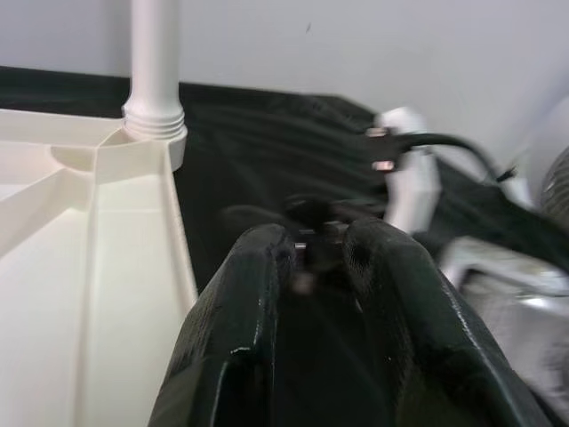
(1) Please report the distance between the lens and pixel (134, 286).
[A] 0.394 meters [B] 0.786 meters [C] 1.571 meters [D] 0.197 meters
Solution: [D] 0.197 meters
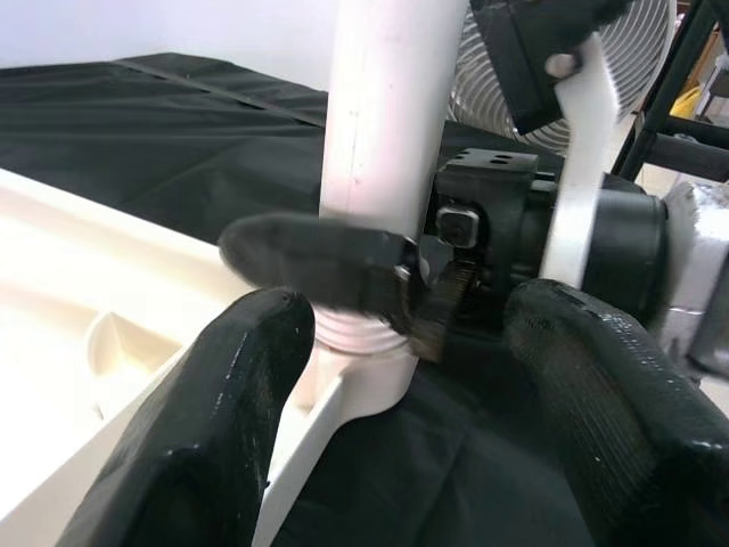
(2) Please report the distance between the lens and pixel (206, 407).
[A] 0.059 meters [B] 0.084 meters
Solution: [A] 0.059 meters
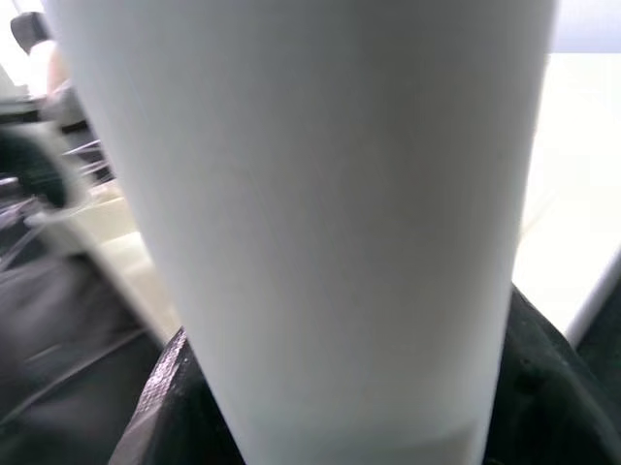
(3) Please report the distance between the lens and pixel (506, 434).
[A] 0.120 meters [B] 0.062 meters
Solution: [B] 0.062 meters
